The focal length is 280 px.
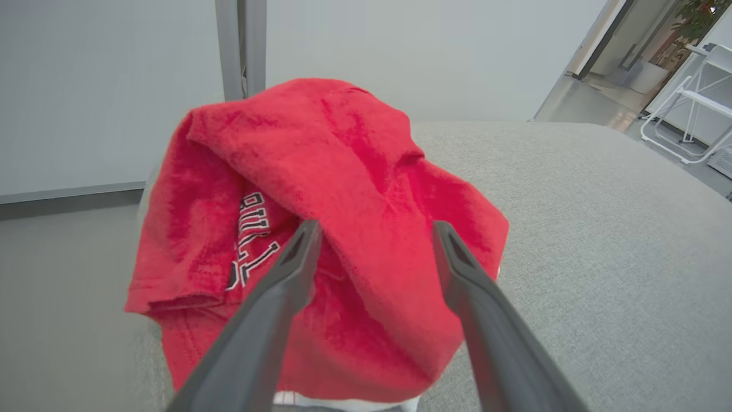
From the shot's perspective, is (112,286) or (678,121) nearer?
(112,286)

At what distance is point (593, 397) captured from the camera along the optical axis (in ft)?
0.557

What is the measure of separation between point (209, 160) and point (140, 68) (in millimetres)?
441

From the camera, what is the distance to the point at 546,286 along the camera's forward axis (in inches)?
8.84

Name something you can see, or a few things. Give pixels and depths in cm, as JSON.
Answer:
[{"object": "clothing", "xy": [355, 171], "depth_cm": 15.2}, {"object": "seat", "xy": [601, 229], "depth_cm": 29.7}]

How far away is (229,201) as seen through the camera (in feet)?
0.512

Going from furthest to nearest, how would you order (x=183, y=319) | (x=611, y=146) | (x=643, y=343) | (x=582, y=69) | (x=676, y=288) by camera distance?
(x=582, y=69)
(x=611, y=146)
(x=676, y=288)
(x=643, y=343)
(x=183, y=319)

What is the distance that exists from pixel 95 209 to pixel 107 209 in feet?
0.066

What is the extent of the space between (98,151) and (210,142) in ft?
1.775

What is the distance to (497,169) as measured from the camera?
33.5 cm

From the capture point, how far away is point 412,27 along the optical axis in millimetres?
566

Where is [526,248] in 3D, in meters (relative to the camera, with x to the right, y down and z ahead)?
(0.145, 0.041, 0.250)

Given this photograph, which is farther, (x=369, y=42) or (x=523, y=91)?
(x=523, y=91)

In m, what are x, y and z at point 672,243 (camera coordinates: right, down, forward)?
(0.362, 0.047, 0.312)

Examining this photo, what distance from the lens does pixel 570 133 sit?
492mm

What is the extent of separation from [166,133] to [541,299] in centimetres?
62.9

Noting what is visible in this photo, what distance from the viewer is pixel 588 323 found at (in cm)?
20.9

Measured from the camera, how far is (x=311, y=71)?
0.548 meters
